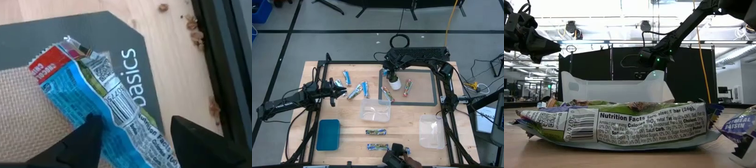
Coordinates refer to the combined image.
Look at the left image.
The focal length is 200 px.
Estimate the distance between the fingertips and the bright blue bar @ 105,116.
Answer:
Measured at the fingertips, my distance to the bright blue bar @ 105,116 is 2.4 centimeters.
